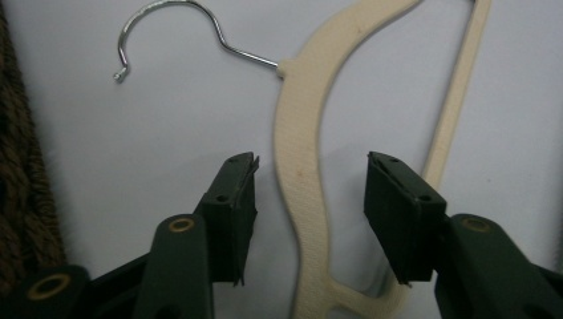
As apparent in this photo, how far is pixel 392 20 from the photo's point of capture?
133 millimetres

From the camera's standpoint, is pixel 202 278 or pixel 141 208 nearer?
pixel 202 278

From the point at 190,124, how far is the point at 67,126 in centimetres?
5.4

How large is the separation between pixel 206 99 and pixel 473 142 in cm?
11.1

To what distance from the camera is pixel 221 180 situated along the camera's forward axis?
78 mm

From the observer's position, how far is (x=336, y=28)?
0.131m

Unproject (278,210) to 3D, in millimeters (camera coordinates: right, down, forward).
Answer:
(-1, 19, 108)

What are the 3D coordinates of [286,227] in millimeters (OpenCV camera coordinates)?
(2, 25, 106)

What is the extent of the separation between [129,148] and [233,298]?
0.238 ft

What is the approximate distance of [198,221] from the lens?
0.065 m

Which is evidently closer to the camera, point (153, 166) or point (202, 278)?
point (202, 278)

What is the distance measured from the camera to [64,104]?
4.96 inches

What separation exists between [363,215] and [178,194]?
0.071 meters

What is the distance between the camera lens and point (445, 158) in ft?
0.366

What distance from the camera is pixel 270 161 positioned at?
0.114m

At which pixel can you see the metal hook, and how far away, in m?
(217, 29), 0.134 m

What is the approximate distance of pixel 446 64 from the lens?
0.408 feet

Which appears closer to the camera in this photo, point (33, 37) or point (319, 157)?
point (319, 157)
